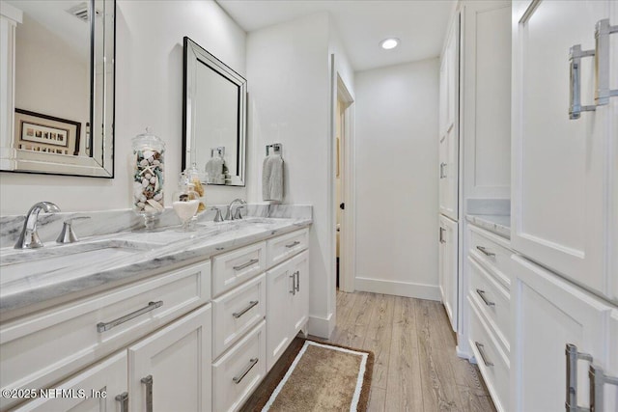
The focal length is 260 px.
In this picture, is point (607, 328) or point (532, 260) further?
point (532, 260)

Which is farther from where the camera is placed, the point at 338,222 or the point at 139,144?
the point at 338,222

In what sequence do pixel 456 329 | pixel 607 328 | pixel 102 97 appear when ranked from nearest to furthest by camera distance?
1. pixel 607 328
2. pixel 102 97
3. pixel 456 329

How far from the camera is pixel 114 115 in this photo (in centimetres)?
120

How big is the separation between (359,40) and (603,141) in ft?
7.57

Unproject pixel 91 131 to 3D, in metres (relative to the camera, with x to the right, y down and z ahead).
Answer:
(-0.94, -0.32, 1.13)

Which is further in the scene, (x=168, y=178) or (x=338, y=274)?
(x=338, y=274)

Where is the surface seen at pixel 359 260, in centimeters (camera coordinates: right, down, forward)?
(57, 62, 296)

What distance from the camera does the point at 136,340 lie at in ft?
2.35

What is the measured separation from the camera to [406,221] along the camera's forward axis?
2.79 metres

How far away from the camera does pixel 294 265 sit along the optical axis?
1.68 m

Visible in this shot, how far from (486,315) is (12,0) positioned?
91.0 inches

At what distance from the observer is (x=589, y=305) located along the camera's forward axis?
0.49m

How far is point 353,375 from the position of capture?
1.52m

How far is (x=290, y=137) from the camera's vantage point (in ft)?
6.72

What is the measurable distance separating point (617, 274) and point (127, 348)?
1.06 metres

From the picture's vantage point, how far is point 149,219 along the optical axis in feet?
4.26

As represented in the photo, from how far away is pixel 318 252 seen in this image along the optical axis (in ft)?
6.53

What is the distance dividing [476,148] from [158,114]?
6.29ft

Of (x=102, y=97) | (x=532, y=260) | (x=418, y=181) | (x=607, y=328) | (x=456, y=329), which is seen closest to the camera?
(x=607, y=328)

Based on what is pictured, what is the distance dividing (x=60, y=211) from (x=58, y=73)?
541 mm

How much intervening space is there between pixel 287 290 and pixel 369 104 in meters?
2.25

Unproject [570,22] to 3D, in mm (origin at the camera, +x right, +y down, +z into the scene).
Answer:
(570, -401, 570)
